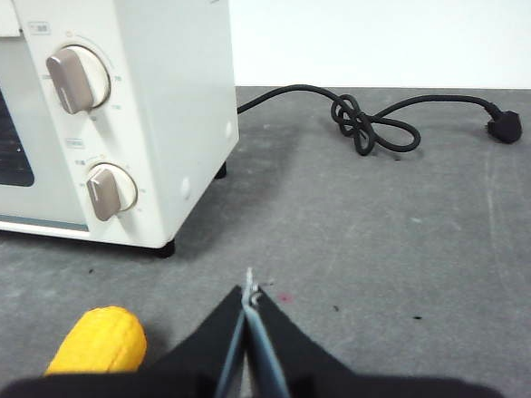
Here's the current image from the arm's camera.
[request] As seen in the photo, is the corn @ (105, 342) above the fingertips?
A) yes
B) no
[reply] B
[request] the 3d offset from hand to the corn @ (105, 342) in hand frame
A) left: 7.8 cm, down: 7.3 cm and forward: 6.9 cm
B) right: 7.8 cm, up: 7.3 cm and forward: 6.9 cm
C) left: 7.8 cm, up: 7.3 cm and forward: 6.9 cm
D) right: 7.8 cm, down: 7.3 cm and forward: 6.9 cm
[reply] A
